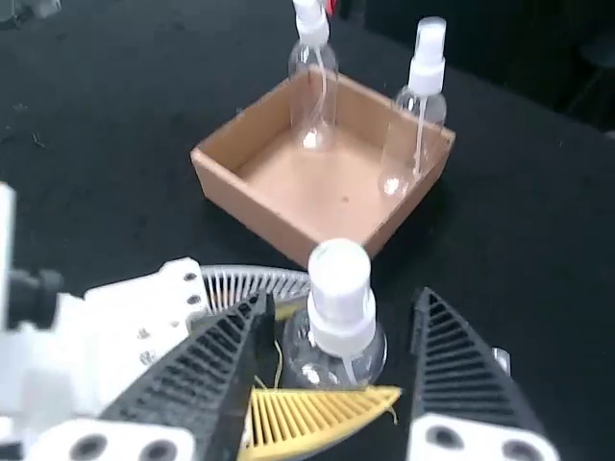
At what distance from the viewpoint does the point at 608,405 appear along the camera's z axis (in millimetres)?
274

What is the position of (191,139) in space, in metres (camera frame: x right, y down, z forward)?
(-0.101, -0.079, 0.399)

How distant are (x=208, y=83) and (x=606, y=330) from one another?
0.397m

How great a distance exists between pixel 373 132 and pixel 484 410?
0.322m

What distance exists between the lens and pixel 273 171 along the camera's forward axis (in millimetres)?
376

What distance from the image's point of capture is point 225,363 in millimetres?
96

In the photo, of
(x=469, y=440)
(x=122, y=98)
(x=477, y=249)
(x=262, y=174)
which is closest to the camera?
(x=469, y=440)

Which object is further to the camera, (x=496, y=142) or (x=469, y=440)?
(x=496, y=142)

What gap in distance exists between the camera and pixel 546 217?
0.346 meters

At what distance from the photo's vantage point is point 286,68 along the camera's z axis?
44.7 centimetres

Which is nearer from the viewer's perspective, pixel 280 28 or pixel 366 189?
pixel 366 189

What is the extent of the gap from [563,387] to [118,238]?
33.4 cm

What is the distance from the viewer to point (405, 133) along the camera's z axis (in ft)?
0.978

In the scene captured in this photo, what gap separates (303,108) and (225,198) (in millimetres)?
97

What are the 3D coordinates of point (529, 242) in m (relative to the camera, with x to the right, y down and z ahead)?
(0.175, 0.013, 0.335)

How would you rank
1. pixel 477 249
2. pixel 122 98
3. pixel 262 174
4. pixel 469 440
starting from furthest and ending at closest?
pixel 122 98 → pixel 262 174 → pixel 477 249 → pixel 469 440

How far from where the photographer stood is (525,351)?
29.3 centimetres

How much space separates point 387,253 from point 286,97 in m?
0.163

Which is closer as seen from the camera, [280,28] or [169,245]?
[169,245]

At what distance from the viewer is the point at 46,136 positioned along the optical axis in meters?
0.405

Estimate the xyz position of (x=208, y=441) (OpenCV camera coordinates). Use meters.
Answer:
(-0.017, 0.039, 0.078)

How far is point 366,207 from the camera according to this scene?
0.353 metres

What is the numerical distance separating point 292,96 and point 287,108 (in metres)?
0.042
